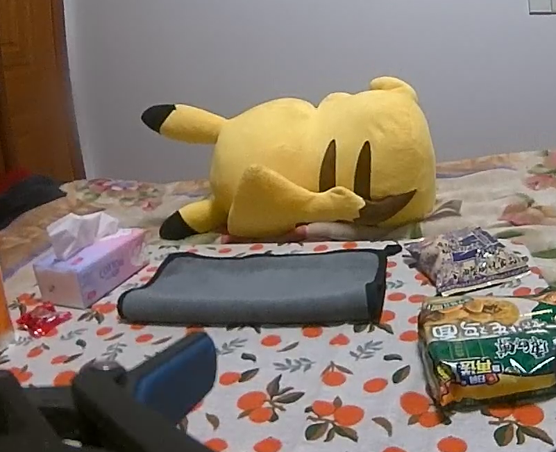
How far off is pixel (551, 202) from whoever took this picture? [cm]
81.4 centimeters
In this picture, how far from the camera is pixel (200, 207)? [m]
0.956 meters
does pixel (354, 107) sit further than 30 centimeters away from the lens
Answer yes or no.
yes
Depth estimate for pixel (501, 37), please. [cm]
161.4 centimeters
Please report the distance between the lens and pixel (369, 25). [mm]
1743 millimeters
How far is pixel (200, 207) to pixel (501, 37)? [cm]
129.8 centimeters
